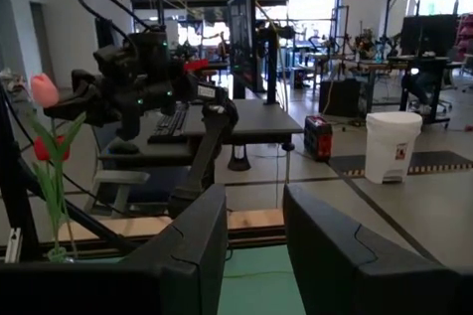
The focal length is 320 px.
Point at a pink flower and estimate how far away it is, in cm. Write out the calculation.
Location: (43, 88)
Endpoints: (38, 74), (49, 106)
Size in pixels = sqrt((49 - 38)**2 + (106 - 74)**2) = 34 px
Real size ~ 4.4 cm
Depth = focal length * real size / size in pixels = 320 * 4.4 / 34 = 41.4 cm
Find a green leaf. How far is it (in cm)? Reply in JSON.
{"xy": [78, 121], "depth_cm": 46.1}
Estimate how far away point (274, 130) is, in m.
1.223
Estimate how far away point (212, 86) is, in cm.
75.7
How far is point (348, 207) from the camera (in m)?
2.599
